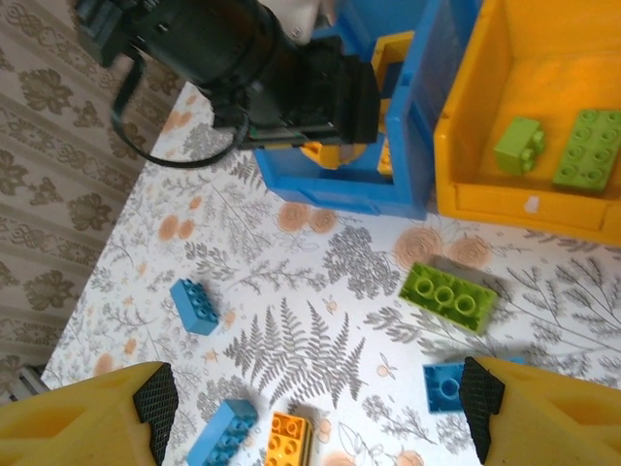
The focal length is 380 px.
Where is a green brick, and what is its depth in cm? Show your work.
Location: (520, 145)
Edges: (503, 136), (537, 155)
Size in the image = √((537 - 503)² + (155 - 136)²) = 39 px
True size ≈ 2.8 cm
Distance = focal length × true size / size in the image = 380 × 2.8 / 39 = 27.3 cm
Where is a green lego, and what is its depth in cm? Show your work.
Location: (464, 303)
Edges: (406, 281), (490, 314)
Size in the image = √((490 - 406)² + (314 - 281)²) = 90 px
True size ≈ 6.5 cm
Distance = focal length × true size / size in the image = 380 × 6.5 / 90 = 27.4 cm
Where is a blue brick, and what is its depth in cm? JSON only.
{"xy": [442, 378], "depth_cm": 25.8}
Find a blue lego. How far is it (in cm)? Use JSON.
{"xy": [216, 446], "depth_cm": 32.3}
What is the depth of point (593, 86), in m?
0.29
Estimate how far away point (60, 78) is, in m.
0.58
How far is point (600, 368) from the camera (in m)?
0.23
